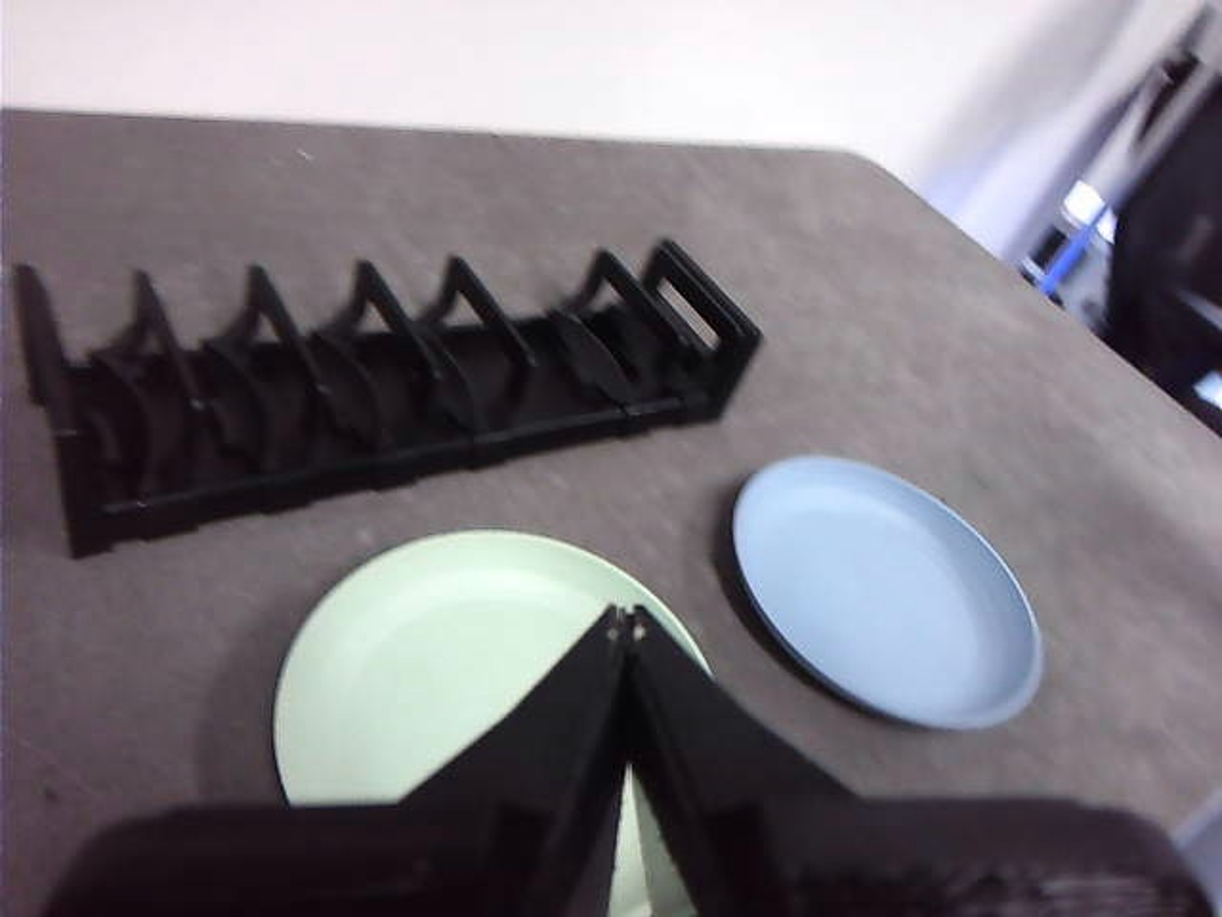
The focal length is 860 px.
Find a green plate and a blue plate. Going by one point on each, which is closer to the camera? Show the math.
Green plate: pixel (440, 660), depth ≈ 41.1 cm
Blue plate: pixel (886, 585), depth ≈ 55.2 cm
Depths: 41.1 < 55.2
Answer: green plate
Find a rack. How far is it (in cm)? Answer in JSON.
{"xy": [373, 394], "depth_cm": 48.8}
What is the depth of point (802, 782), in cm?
8.1
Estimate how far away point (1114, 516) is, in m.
0.698
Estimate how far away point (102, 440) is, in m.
0.418
